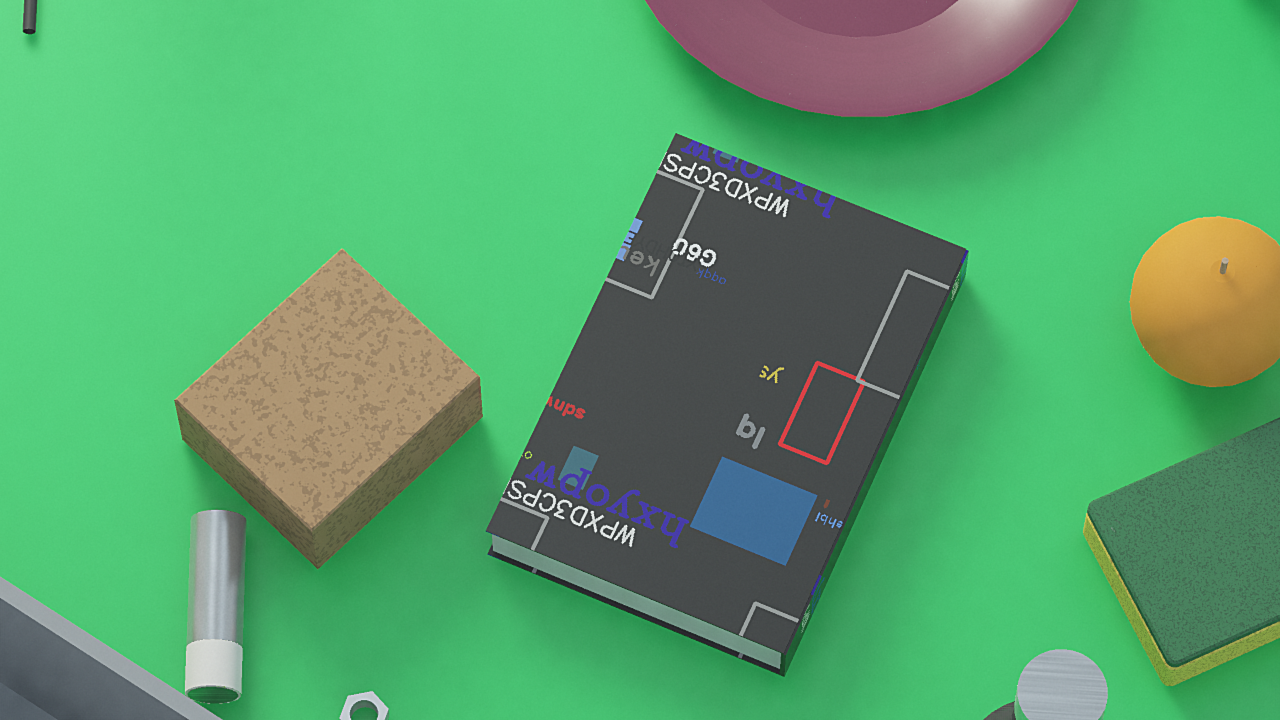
(1) how far the battery located at <215, 606> from the surface at <577, 185>
Give it in feet.
Solution: 0.7
(2) Work out how far the book located at <728, 404> is from the box located at <329, 408>. Give it in feet.
Solution: 0.5
(3) distance from camera to the book located at <728, 404>? Give it in feet.
Solution: 7.1
(4) What's the depth of the surface at <577, 185> in this frame? Give it in feet.
Solution: 7.3
(5) what is distance of the battery located at <215, 606> to the camera
Give it in feet.
Solution: 7.0
(6) what depth is the box located at <329, 408> at
Give it in feet.
Solution: 7.0
